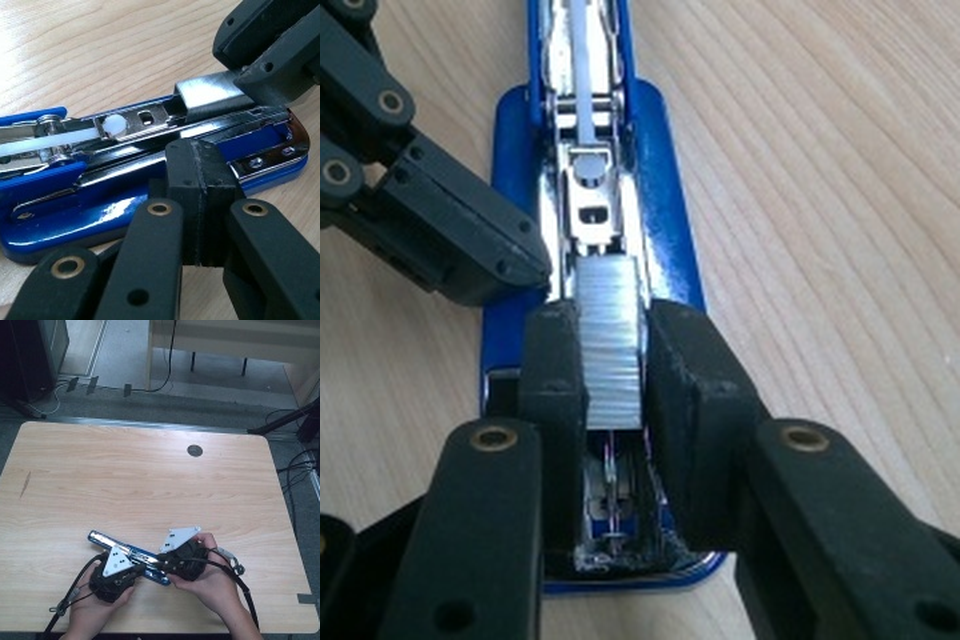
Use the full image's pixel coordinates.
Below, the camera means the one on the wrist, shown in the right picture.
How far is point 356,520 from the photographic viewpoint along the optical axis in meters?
0.131

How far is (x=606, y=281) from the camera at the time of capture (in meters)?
0.101

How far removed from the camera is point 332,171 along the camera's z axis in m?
0.099

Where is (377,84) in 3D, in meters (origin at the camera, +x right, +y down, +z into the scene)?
(-0.051, -0.046, 0.107)

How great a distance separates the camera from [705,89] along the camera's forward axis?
18.1cm

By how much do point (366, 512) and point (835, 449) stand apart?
11.2 cm

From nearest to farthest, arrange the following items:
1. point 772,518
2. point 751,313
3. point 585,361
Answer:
point 772,518 → point 585,361 → point 751,313

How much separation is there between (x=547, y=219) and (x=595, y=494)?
6.6 cm

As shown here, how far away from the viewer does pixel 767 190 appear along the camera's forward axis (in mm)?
171

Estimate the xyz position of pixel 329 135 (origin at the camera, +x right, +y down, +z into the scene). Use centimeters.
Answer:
(-6.5, -3.9, 11.5)

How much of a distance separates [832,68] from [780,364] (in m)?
0.098

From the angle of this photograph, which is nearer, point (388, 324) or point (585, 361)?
point (585, 361)

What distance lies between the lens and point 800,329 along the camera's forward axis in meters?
0.159

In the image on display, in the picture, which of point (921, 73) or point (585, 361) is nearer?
point (585, 361)

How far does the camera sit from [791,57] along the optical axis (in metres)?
0.188

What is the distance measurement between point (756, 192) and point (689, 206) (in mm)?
20

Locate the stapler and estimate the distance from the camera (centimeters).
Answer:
[590,171], 12.9 centimeters

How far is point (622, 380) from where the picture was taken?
96 mm
